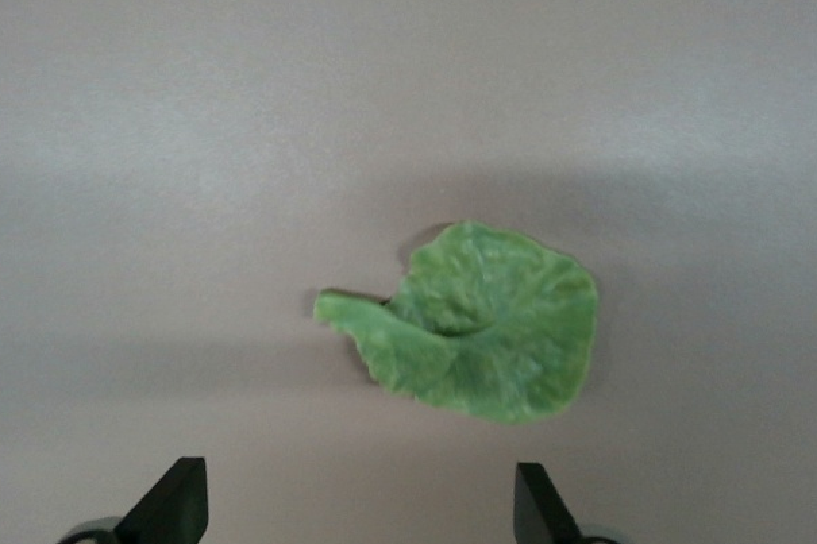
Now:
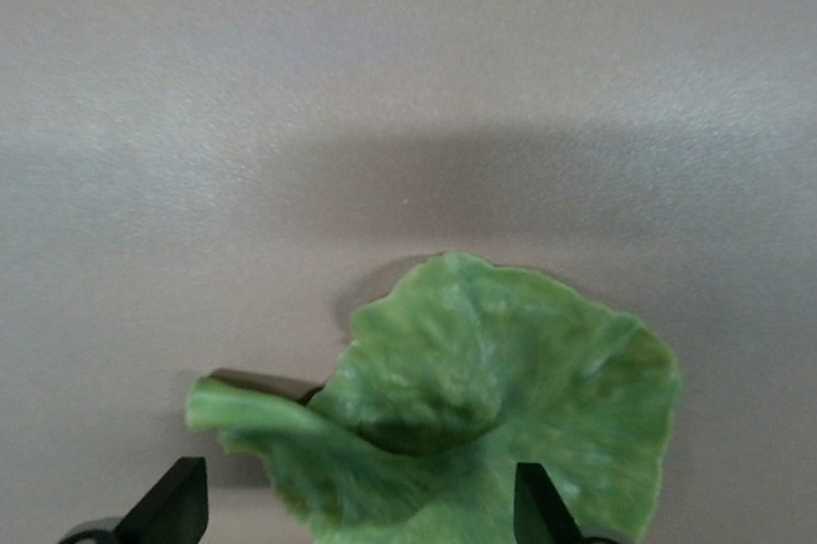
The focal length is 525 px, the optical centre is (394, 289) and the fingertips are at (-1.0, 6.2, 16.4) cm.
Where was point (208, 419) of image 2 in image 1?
[326, 313]
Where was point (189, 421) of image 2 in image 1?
[314, 314]
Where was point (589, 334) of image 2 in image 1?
[546, 269]
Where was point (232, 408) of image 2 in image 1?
[341, 307]
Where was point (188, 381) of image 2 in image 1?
[313, 293]
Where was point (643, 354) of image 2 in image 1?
[576, 281]
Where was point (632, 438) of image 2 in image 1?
[572, 335]
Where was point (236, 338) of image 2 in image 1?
[341, 268]
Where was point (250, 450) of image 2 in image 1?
[348, 332]
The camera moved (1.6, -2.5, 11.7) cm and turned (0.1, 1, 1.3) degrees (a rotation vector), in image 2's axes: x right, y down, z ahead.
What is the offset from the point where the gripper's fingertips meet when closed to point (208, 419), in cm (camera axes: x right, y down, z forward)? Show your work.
Same point in image 1: (326, 313)
Lens distortion: small
Without the rotation = (326, 313) rotated by (-0.1, -1, -1.3) degrees = (317, 316)
Shift in x = 317 - 208 = 109 px
Pixels from centre = 317 - 394 = -77 px
Depth = (focal length × move right - pixels from centre × move ahead) / shift = (525 × 1.6 - (-77) × 11.7) / 109 = (840 - (-900.9)) / 109 = 1740.9 / 109 = 16.0 cm
Right of the camera = (x - centre x) × depth / focal length = (208 - 394) × 16.0 / 525 = -5.7 cm
Down from the camera = (y - centre y) × depth / focal length = (419 - 289) × 16.0 / 525 = 4.0 cm
Offset = (right, down, depth) - fingertips = (-5.7, 4.0, 16.0) - (-1.0, 6.2, 16.4) = (-4.7, -2.2, -0.4) cm
Between the fingers? no
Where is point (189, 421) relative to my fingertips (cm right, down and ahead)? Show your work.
Same point in image 1: (314, 314)
Lens distortion: small
Without the rotation = (314, 314) rotated by (-0.1, -1, -1.3) degrees = (305, 317)
Shift in x = 305 - 189 = 116 px
Pixels from centre = 305 - 394 = -89 px
Depth = (focal length × move right - pixels from centre × move ahead) / shift = (525 × 1.6 - (-89) × 11.7) / 116 = (840 - (-1041.3)) / 116 = 1881.3 / 116 = 16.2 cm
Right of the camera = (x - centre x) × depth / focal length = (189 - 394) × 16.2 / 525 = -6.3 cm
Down from the camera = (y - centre y) × depth / focal length = (421 - 289) × 16.2 / 525 = 4.1 cm
Offset = (right, down, depth) - fingertips = (-6.3, 4.1, 16.2) - (-1.0, 6.2, 16.4) = (-5.3, -2.1, -0.2) cm
Between the fingers? no
